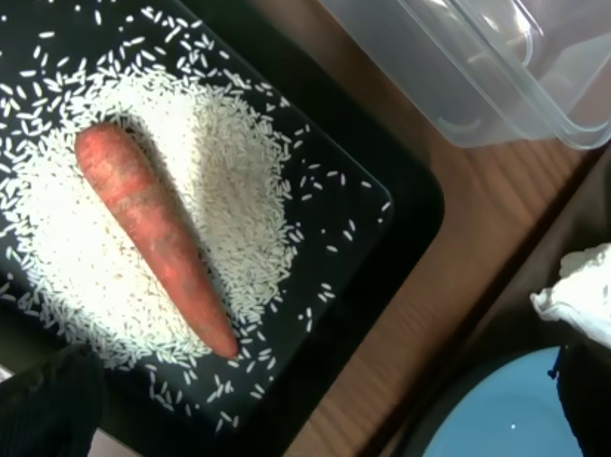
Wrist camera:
Q: moving the gripper 0.1 m forward: do the fingertips end up past the brown tray at (601, 216)?
A: no
Q: Hey, can you tell me whether the gripper is to the left of the brown tray at (601, 216)?
A: yes
